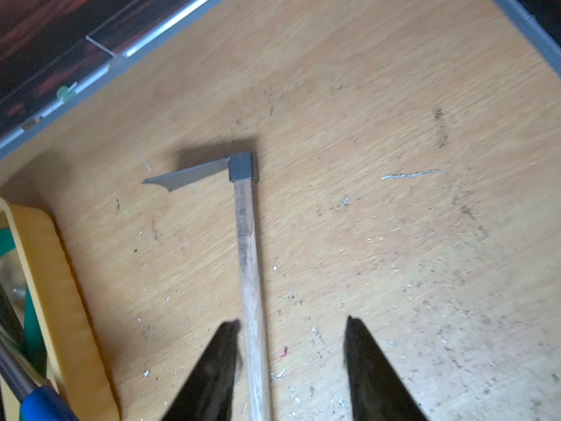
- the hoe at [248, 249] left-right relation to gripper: left
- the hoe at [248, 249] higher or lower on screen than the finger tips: higher
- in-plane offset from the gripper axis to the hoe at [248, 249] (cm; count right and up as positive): [-4.3, -14.7]
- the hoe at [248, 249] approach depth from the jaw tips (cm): 20.8
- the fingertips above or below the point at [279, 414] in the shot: above
